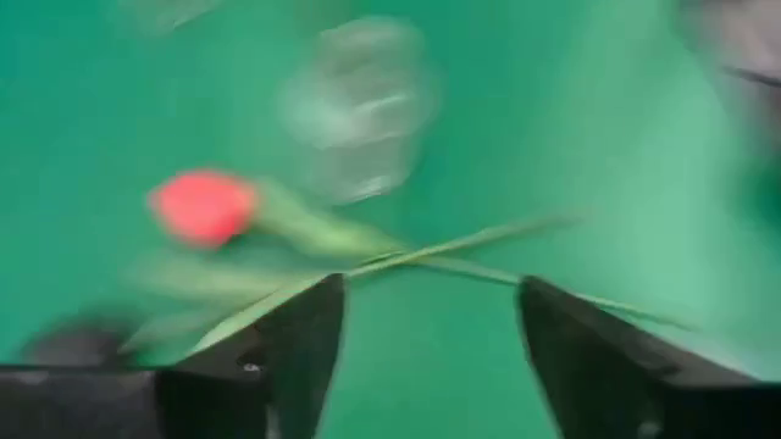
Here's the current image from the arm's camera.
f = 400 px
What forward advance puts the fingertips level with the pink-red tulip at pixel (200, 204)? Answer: 12.1 cm
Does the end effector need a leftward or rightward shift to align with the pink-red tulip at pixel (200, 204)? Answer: left
